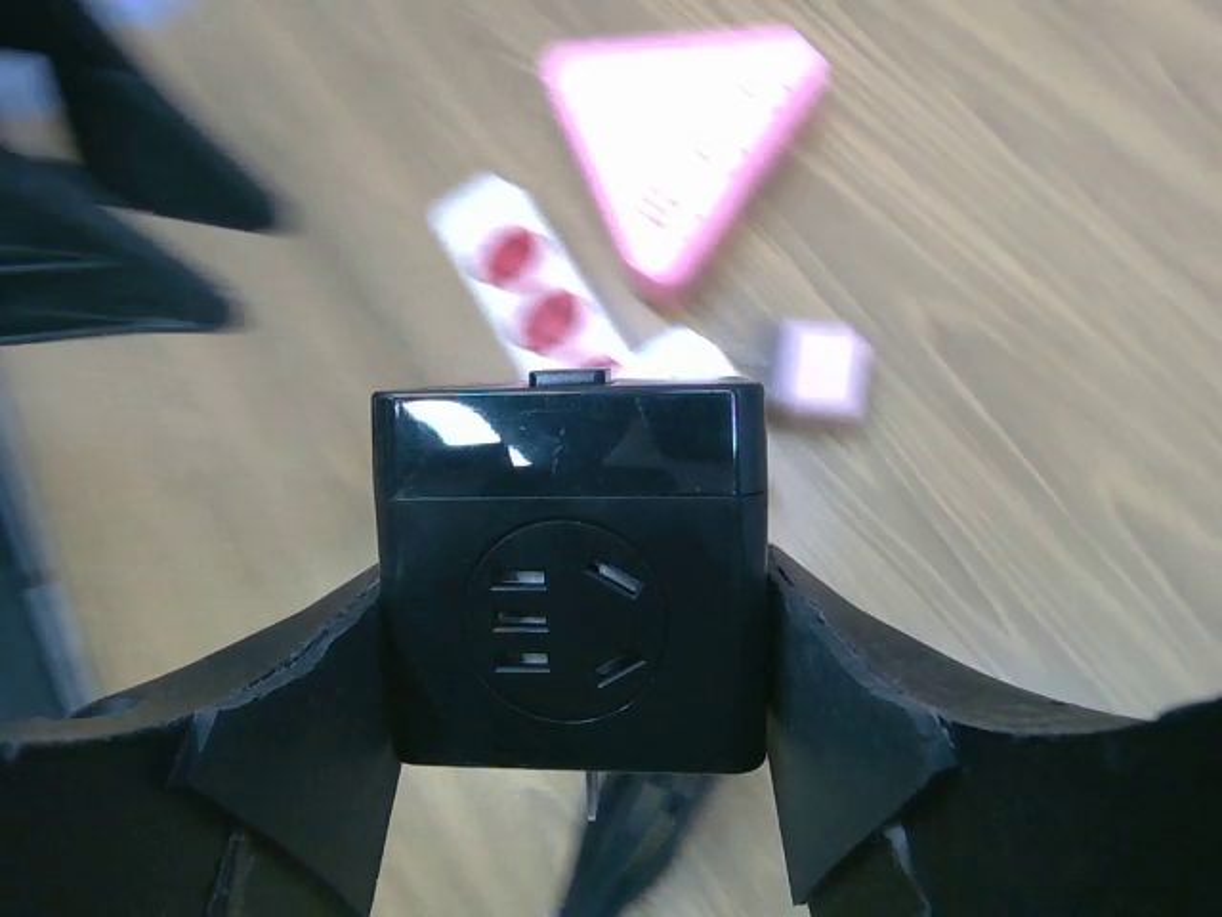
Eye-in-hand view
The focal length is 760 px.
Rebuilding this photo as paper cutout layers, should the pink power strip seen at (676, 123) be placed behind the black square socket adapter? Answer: yes
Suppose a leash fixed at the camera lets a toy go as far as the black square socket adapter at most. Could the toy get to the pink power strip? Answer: no
